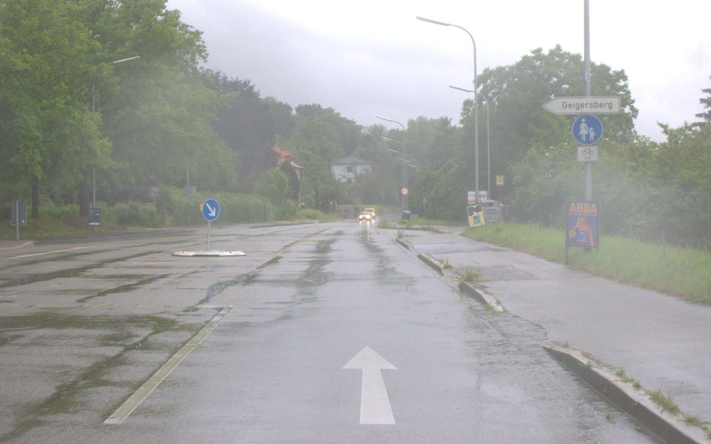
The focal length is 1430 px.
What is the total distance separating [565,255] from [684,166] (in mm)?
28277

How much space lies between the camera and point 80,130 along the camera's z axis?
56.3 m

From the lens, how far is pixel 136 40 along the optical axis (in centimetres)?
7743

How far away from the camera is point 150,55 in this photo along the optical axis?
7712 cm

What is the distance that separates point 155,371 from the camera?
12345mm

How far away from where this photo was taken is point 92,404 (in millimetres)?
10428

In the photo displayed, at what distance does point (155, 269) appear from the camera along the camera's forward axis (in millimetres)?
30029

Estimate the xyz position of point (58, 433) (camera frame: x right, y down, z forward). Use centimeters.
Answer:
(-189, 134, 911)

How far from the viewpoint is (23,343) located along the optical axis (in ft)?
47.7

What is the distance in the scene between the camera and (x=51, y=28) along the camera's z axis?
58.8 m

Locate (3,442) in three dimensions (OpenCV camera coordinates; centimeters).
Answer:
(-217, 134, 879)

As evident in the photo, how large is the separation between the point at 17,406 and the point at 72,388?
3.75 ft

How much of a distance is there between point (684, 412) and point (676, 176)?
48576 mm

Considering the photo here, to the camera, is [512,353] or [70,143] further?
[70,143]

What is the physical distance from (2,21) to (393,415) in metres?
48.3

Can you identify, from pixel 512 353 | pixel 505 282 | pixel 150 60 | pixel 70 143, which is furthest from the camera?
pixel 150 60

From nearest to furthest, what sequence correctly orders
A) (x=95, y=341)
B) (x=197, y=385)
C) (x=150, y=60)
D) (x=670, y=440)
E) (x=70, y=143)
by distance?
1. (x=670, y=440)
2. (x=197, y=385)
3. (x=95, y=341)
4. (x=70, y=143)
5. (x=150, y=60)

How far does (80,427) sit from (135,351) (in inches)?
177

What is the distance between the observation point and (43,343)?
48.1 ft

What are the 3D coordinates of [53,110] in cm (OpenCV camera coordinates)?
(-1205, -441, 5683)

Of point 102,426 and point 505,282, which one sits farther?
point 505,282

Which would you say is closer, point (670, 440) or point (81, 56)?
point (670, 440)

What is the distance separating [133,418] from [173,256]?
27.9 m
